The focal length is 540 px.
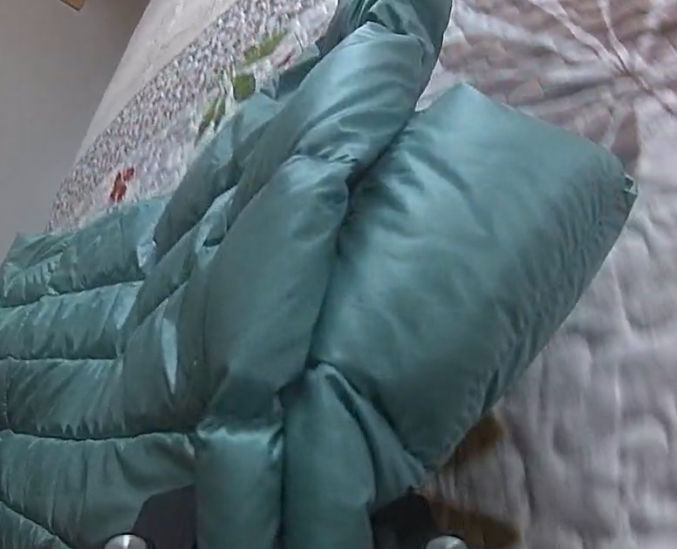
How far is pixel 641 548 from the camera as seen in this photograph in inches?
4.83

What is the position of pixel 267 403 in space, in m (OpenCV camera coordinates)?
(-0.012, 0.022, 0.088)

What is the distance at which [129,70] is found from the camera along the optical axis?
0.92 m

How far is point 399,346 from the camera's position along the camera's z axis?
0.10m

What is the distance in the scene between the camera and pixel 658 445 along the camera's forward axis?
0.14 m

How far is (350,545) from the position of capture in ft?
0.28

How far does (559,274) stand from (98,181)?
710 millimetres

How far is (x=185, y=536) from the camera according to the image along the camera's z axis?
0.08 m

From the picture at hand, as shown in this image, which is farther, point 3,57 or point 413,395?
point 3,57

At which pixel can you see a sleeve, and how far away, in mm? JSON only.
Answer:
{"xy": [398, 3], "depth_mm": 129}

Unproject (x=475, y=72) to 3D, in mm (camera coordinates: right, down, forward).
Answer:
(72, -104, 257)

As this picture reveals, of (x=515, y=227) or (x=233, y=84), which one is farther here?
(x=233, y=84)

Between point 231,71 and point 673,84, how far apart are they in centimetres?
41.5

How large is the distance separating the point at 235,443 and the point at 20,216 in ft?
4.89

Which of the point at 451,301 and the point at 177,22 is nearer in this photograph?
the point at 451,301

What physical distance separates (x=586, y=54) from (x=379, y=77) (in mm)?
151

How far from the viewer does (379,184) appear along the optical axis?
0.12 m

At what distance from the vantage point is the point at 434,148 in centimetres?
12.6
